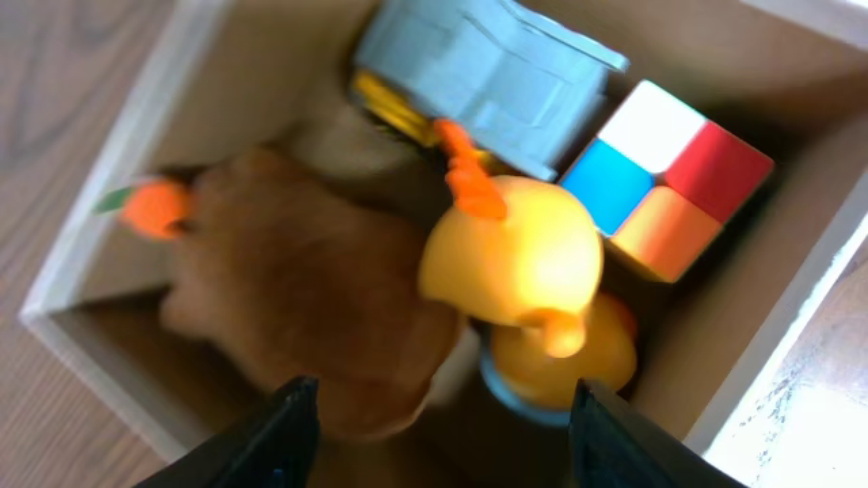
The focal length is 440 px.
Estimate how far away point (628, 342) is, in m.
0.157
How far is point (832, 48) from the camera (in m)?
0.103
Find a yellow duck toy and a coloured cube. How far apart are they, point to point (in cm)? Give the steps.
Yellow duck toy: at (510, 269), depth ≈ 12.8 cm
Coloured cube: at (606, 182), depth ≈ 14.7 cm
Gap in the image plane ≈ 4.5 cm
Depth gap = 14.7 - 12.8 = 1.9 cm
Distance = √(gap in the image plane² + depth gap²) = √(4.5² + 1.9²) = 4.9 cm
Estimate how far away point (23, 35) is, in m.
0.293
